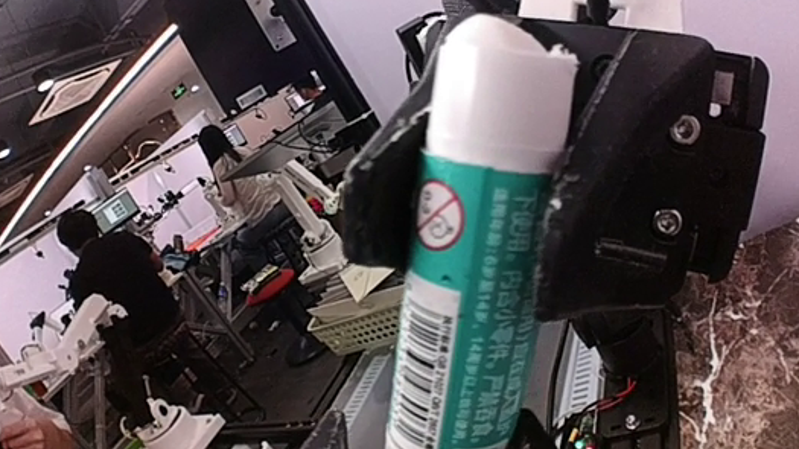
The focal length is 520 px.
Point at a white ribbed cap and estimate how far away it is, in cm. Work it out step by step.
Position in the image: (502, 90)
Opposite edges: (434, 83), (571, 104)
Size in pixels = sqrt((571 - 434)^2 + (104 - 83)^2) = 139 px
Real size ≈ 2.0 cm
Distance from the camera = focal length * real size / size in pixels = 520 * 2.0 / 139 = 7.5 cm
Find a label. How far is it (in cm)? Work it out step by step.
Position in the image: (467, 334)
Opposite edges: (404, 309), (535, 327)
Size in pixels = sqrt((535 - 404)^2 + (327 - 309)^2) = 132 px
Real size ≈ 2.0 cm
Distance from the camera = focal length * real size / size in pixels = 520 * 2.0 / 132 = 7.9 cm
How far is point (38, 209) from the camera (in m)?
4.061
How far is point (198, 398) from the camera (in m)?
2.522
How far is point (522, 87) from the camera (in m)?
0.070
